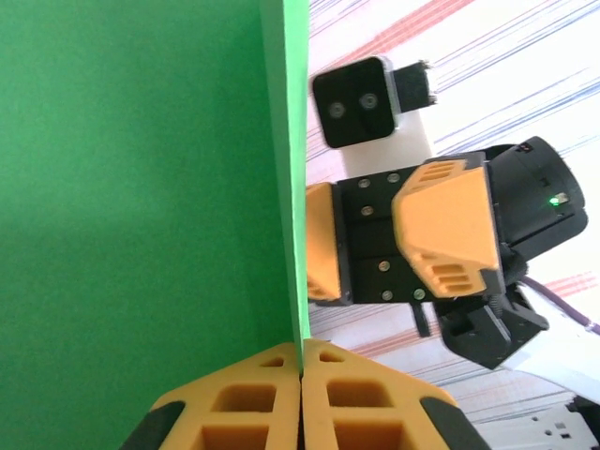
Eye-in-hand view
**I'm trying to figure out if pixel (367, 19) or pixel (312, 265) is closer to the camera. Which?**
Pixel (312, 265) is closer.

**What is the depth value of pixel (578, 46)?**
Looks like 51.7cm.

**What's the length of the vector from pixel (578, 46) to pixel (500, 97)?**
Looks like 11.2cm.

**Which lies at the greater depth: pixel (361, 157) or pixel (500, 97)?**
It's pixel (500, 97).

**If you stretched a string from pixel (361, 157) straight to pixel (562, 333), how long would it be?**
Straight line: 22.4cm.

**depth from camera for pixel (348, 241)**
That's 19.9cm.

**How far off is pixel (312, 265) from pixel (367, 19)?**
roughly 59.4cm

